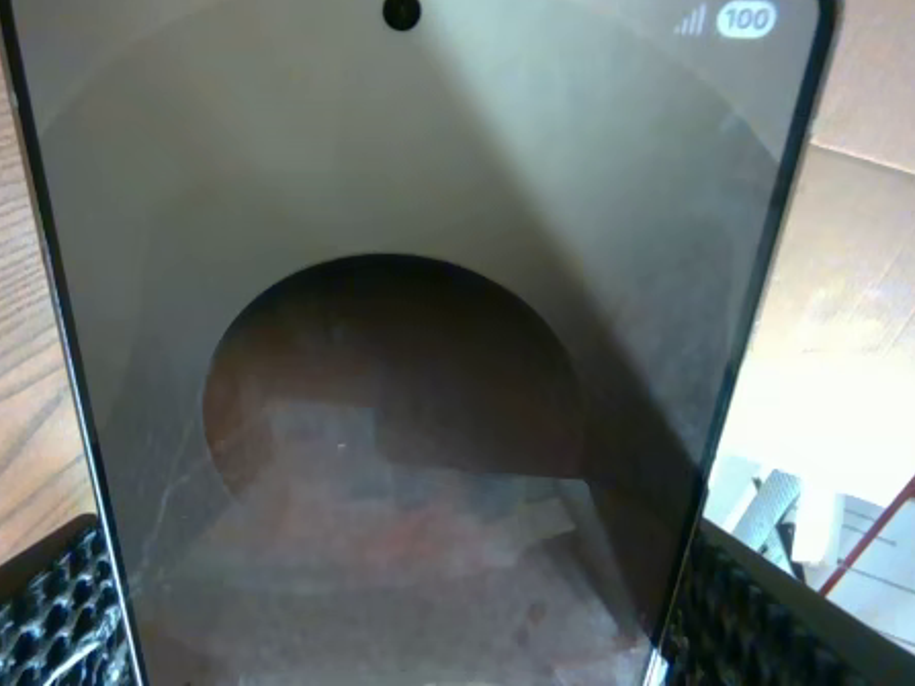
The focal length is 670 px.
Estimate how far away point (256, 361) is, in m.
0.075
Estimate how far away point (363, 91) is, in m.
0.063
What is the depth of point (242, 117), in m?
0.064
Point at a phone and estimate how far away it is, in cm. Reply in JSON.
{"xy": [412, 170], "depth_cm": 6.6}
